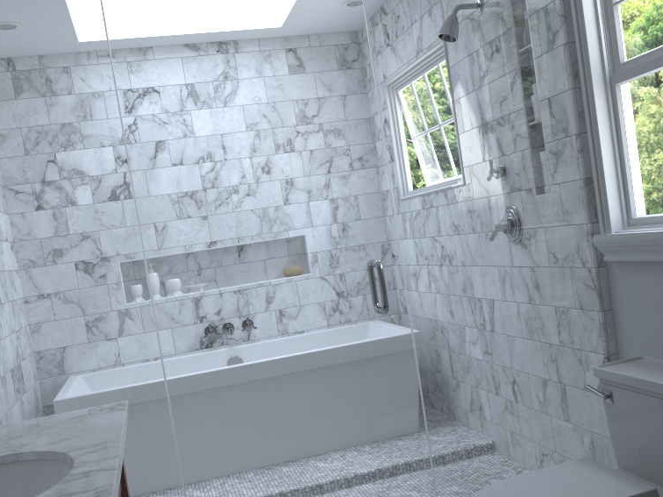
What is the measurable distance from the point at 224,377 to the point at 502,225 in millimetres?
2295

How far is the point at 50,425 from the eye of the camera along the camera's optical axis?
2.12 meters

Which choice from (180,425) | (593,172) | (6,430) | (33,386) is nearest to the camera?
(6,430)

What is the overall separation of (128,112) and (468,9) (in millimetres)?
3135

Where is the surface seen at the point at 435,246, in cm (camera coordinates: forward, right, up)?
(633, 85, 1)

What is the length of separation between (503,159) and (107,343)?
3.47 m

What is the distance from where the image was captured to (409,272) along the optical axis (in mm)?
6635

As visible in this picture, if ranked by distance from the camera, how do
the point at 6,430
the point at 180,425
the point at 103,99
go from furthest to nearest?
the point at 103,99
the point at 180,425
the point at 6,430

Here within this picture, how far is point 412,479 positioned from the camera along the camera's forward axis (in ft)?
16.9

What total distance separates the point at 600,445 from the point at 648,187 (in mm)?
9615

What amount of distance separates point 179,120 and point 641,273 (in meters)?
5.30

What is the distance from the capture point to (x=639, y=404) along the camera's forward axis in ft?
7.33

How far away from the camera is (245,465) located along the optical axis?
5.39 m

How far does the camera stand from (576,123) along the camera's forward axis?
2.76 metres

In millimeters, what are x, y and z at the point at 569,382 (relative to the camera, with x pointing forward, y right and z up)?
(5214, 1629, -918)

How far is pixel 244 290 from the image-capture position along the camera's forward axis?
21.4 ft

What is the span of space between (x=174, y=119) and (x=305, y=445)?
3278 millimetres

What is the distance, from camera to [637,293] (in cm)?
261

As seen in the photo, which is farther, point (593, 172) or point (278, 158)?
point (278, 158)

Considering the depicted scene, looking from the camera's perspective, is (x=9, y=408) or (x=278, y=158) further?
(x=278, y=158)

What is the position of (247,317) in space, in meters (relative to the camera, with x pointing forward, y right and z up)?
(6.38, -0.68, -0.57)

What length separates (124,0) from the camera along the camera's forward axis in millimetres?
7396
